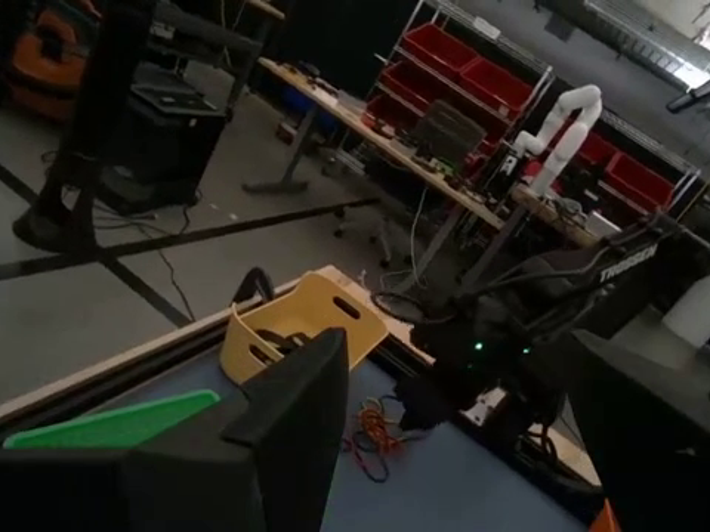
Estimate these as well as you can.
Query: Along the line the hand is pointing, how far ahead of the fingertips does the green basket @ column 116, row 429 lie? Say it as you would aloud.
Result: two hundred four millimetres
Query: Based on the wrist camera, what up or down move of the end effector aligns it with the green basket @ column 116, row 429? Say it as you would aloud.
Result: down by one hundred eighty-five millimetres
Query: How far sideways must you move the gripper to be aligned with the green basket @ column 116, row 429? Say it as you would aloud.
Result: left by two hundred forty-three millimetres
